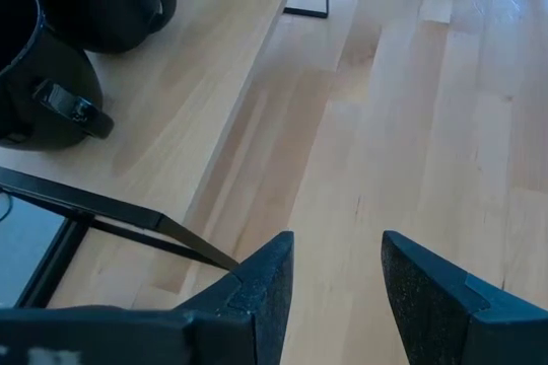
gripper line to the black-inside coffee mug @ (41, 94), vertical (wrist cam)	1.5 in up
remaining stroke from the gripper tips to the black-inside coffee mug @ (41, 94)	4.8 in
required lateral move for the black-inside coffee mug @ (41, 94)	left
